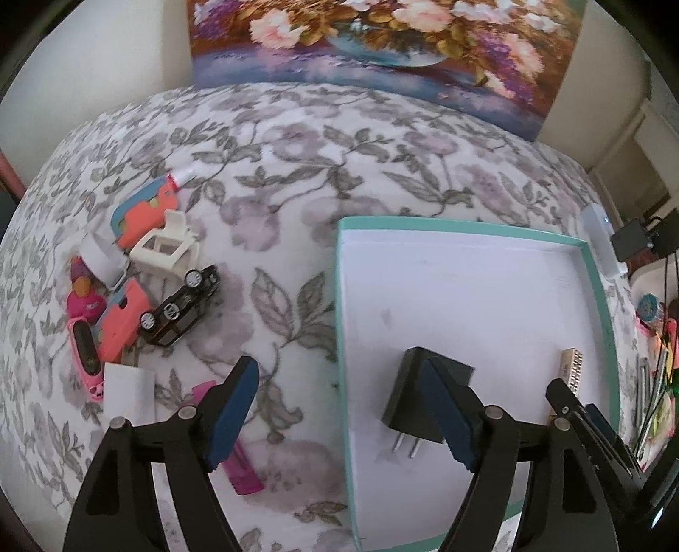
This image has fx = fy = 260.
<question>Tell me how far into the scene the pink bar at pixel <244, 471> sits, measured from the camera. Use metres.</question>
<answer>The camera is 0.128 m from the pink bar at pixel <244, 471>.</answer>
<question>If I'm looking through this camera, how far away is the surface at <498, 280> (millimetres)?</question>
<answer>Around 193 mm.</answer>
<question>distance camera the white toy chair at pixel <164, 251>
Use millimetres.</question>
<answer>Maybe 168 mm.</answer>
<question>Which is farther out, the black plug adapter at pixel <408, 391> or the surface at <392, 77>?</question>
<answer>It's the surface at <392, 77>.</answer>
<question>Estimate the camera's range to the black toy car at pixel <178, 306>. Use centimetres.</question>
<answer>Close to 14.4 cm.</answer>
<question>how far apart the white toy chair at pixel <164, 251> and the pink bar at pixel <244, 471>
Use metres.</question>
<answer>roughly 0.168 m</answer>
